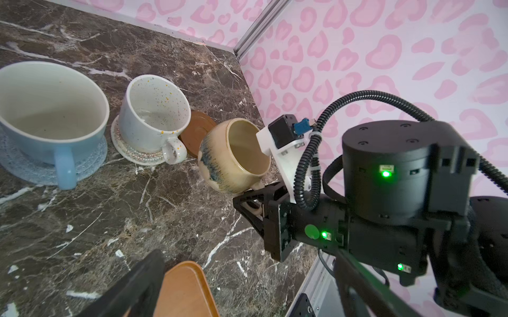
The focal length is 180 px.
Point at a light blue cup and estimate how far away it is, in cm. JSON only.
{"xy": [53, 102], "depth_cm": 22.0}
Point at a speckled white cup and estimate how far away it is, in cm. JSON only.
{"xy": [147, 113], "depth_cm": 33.2}
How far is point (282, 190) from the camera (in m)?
0.219
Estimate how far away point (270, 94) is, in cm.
65.9
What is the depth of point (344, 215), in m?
0.170
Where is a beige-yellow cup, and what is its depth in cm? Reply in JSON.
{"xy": [233, 163], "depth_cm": 21.8}
